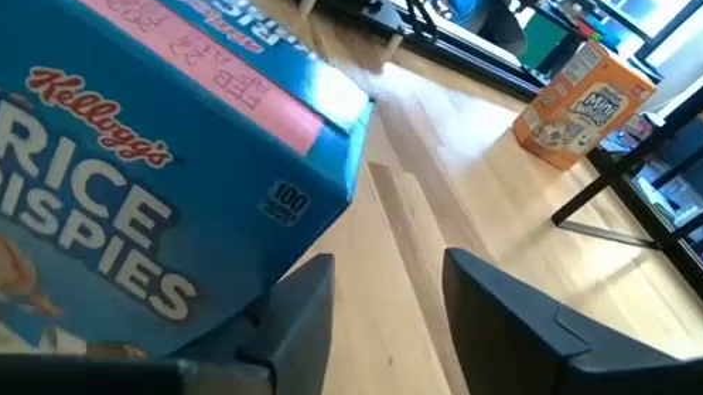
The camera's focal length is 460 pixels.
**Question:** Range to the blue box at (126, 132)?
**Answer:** 7.6 cm

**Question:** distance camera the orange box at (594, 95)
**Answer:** 46.0 cm

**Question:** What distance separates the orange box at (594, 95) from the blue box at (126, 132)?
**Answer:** 48.9 cm

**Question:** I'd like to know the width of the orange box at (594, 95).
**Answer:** 7.9 cm

